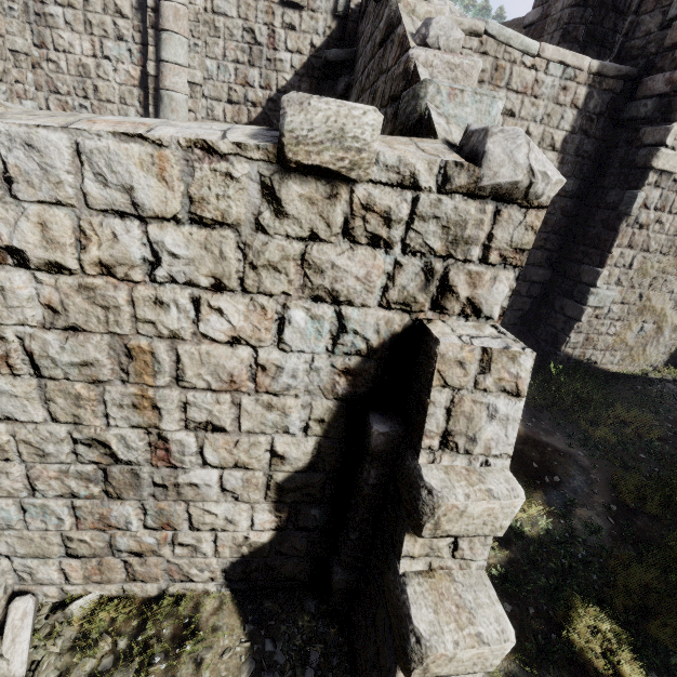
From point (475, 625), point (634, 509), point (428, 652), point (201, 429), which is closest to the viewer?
point (428, 652)

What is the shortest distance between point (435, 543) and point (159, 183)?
3.47 meters

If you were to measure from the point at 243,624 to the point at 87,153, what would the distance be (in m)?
5.05

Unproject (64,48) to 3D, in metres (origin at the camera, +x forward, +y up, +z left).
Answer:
(9.01, 7.56, 7.14)

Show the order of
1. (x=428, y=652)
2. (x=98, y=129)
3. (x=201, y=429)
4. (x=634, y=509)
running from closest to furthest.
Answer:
(x=98, y=129) → (x=428, y=652) → (x=201, y=429) → (x=634, y=509)

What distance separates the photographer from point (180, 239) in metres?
2.52

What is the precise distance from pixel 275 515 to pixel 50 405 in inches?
96.4

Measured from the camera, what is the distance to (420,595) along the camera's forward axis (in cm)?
273

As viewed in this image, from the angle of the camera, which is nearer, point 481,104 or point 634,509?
point 481,104

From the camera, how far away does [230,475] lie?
3551 mm

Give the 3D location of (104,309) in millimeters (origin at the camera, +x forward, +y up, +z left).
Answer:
(2685, 223, 1824)

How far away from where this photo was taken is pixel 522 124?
7.35 meters

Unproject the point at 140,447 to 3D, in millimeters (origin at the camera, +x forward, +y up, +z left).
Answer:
(3284, -1037, 1895)

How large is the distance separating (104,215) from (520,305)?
956 cm

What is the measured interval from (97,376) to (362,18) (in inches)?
382

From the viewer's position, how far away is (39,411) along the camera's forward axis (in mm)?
3010

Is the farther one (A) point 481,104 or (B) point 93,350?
(A) point 481,104

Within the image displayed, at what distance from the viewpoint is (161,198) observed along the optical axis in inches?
94.3

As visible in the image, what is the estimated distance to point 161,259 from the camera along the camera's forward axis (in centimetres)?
257

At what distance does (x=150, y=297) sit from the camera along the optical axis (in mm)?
2682

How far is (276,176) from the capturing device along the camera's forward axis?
2.41 meters

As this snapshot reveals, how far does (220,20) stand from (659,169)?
35.9 feet

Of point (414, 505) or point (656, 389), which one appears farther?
point (656, 389)
